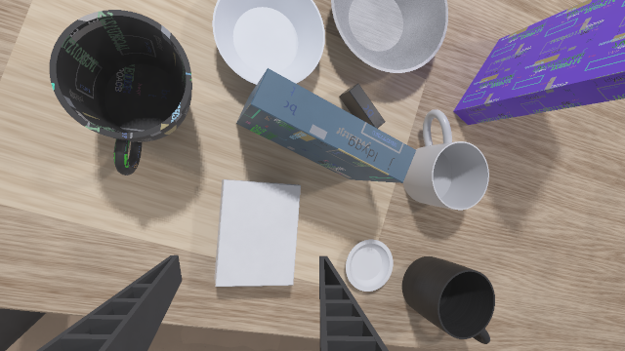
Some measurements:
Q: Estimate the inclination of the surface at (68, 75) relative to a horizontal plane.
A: ~89 degrees
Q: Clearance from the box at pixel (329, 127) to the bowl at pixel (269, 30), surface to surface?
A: ~7 mm
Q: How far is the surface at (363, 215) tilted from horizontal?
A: ~0 degrees
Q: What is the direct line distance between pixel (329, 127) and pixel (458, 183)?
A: ~247 mm
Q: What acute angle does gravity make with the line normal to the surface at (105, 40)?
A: ~88 degrees
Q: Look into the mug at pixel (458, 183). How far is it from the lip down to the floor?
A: ~62 mm
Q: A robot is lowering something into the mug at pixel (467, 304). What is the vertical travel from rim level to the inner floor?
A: ~71 mm
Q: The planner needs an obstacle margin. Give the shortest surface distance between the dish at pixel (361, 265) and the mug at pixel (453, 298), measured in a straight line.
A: ~25 mm
